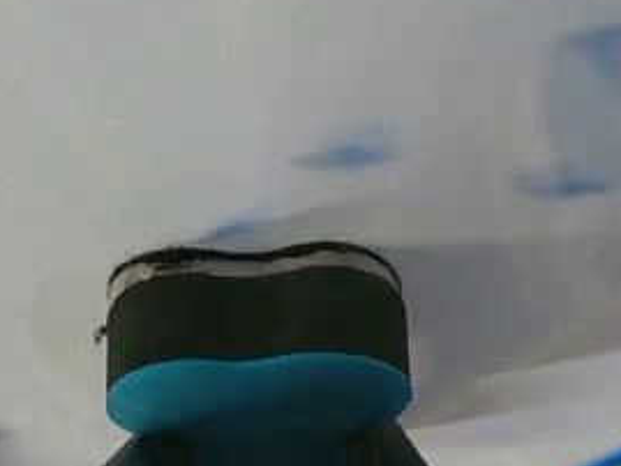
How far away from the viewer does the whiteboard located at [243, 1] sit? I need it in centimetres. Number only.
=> 8.3
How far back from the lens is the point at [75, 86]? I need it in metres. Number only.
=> 0.092
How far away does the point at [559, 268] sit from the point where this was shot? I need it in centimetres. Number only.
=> 12.2
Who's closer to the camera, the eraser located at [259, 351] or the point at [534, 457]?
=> eraser located at [259, 351]
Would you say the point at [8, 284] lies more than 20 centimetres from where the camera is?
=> No
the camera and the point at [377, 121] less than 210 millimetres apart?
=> Yes
